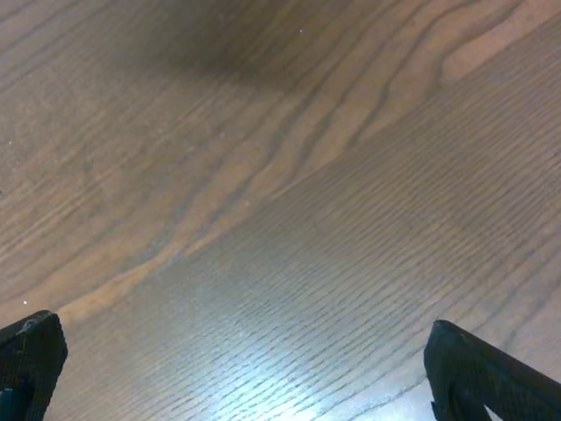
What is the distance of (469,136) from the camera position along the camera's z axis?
0.929ft

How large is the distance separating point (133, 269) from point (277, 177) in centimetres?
13.2

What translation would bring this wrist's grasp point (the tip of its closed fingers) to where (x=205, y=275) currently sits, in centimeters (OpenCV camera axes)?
(-4.7, 1.5, 19.0)

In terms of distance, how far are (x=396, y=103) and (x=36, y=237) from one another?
297 mm

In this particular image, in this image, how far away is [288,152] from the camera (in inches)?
11.19

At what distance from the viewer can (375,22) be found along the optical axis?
0.285 metres

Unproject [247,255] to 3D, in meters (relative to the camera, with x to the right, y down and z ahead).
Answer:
(-0.026, 0.034, 0.284)

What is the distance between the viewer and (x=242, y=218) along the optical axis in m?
0.284

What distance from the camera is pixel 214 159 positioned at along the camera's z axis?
0.285 metres

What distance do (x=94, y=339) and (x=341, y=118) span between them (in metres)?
0.255

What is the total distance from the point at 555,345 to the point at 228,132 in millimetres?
274

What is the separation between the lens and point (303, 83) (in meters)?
0.285

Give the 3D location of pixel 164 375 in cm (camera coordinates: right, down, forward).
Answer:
(-9.0, 12.7, 28.3)

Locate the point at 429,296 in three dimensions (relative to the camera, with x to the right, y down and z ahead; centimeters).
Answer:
(10.5, 6.1, 28.3)

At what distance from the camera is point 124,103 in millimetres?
286

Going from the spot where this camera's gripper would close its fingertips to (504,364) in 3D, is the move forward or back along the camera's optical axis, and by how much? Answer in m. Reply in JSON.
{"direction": "back", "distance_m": 0.020}

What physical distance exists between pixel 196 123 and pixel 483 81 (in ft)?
0.684

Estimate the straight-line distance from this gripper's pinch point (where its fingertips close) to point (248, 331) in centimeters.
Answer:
19.8

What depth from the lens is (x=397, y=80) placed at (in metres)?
0.284

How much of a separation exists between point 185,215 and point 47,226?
4.50 inches

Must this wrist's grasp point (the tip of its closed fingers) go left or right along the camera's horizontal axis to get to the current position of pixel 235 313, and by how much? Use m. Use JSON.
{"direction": "left", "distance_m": 0.024}

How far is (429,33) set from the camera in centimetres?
28.4
